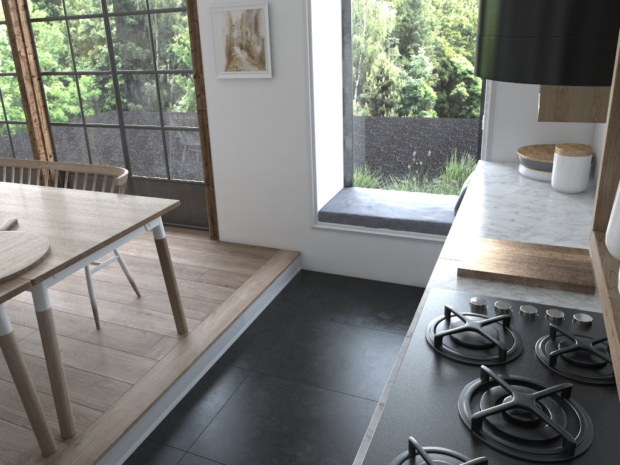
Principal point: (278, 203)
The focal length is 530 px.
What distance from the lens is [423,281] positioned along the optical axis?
3.54 m

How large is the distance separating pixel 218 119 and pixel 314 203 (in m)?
0.91

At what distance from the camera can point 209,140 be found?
3901 mm

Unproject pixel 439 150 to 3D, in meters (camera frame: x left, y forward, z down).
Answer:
(-1.15, 3.82, -0.38)

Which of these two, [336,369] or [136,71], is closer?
[336,369]

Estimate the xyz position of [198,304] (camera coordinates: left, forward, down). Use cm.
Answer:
(48, 322, 61)

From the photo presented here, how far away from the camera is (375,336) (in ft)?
10.0

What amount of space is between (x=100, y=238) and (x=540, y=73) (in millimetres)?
1913

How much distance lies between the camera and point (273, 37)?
11.3 ft

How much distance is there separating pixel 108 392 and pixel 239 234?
1.77m

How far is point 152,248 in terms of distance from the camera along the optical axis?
4.08 meters

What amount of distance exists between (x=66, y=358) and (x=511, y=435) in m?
2.32

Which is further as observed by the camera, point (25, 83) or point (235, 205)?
point (25, 83)

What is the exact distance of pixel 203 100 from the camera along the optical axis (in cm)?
381

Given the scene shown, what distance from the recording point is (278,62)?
3.48 metres

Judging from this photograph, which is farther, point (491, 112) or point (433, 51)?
point (433, 51)

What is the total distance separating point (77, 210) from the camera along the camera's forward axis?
267 cm

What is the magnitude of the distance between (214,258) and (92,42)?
2.01 meters

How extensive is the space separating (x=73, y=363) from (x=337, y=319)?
4.90ft

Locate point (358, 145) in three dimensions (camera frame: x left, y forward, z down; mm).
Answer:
(-599, 4065, -447)

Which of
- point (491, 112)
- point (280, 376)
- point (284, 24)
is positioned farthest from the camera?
point (284, 24)

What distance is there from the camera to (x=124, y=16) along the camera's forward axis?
13.3ft

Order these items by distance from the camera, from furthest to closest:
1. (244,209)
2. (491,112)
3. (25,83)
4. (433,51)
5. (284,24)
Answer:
(25,83) > (244,209) > (433,51) > (284,24) > (491,112)
